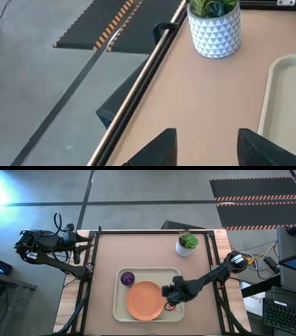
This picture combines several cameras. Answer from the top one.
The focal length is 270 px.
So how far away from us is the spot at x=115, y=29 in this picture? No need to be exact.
~274 centimetres
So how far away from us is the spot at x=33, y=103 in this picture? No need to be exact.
~231 centimetres
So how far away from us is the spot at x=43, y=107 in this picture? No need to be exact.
~223 centimetres
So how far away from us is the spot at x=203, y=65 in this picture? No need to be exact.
~75 centimetres
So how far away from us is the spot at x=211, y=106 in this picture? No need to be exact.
~63 centimetres
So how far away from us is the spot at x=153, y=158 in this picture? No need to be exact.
~8 centimetres
